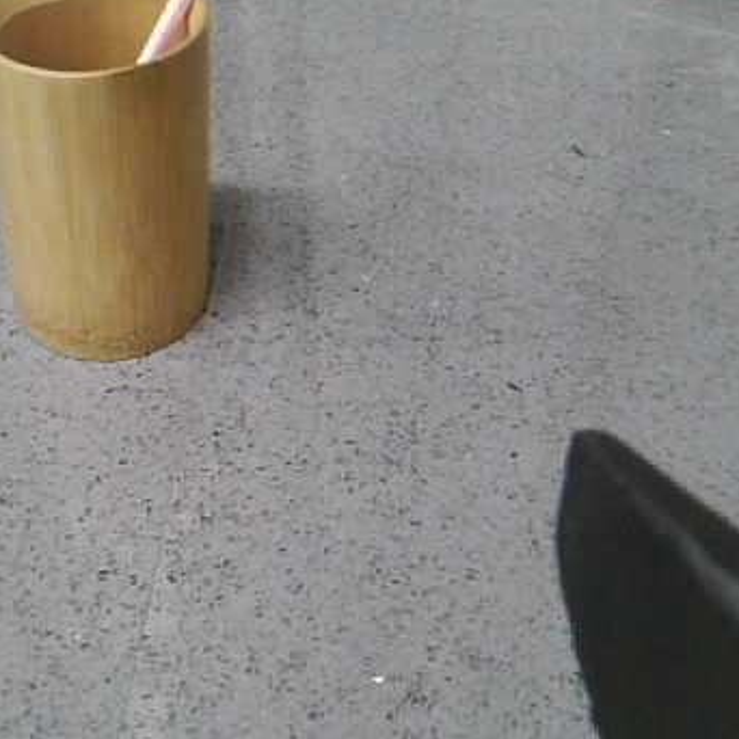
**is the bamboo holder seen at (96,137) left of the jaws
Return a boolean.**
True

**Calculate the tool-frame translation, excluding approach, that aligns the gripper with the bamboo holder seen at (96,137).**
Left: 59mm; down: 20mm.

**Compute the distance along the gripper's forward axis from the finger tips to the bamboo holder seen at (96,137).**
232mm.

